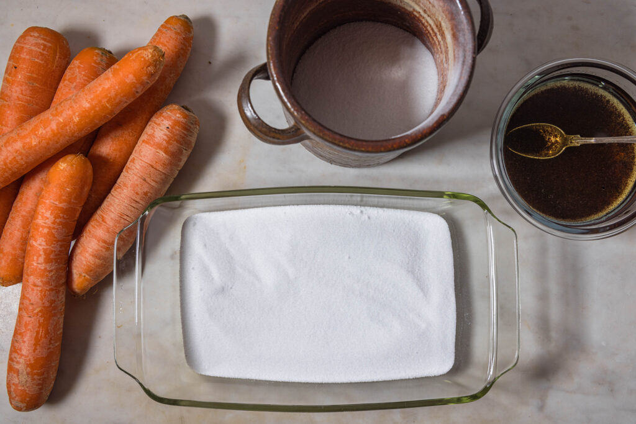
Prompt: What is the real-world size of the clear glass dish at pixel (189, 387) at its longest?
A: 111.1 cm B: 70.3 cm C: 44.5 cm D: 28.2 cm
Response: D

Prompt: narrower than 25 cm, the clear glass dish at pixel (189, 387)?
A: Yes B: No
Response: A

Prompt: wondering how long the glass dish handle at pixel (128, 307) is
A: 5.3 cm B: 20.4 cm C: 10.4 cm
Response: C

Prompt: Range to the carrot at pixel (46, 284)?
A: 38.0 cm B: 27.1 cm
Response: A

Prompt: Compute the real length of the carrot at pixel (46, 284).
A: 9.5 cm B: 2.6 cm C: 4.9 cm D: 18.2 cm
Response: D

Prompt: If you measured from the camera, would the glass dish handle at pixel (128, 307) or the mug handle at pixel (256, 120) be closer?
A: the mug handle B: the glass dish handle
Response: A

